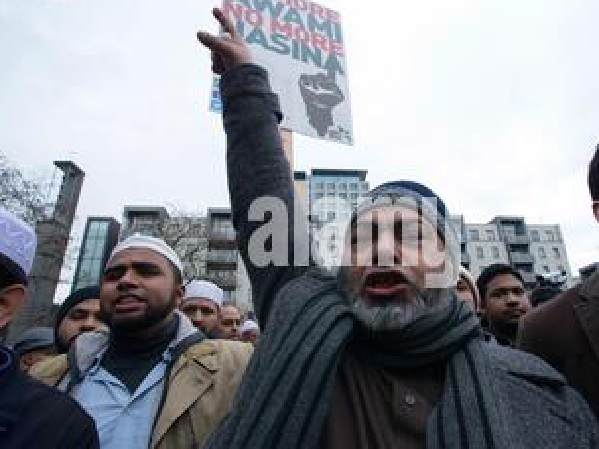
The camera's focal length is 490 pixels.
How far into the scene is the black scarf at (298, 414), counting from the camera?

65.6 centimeters

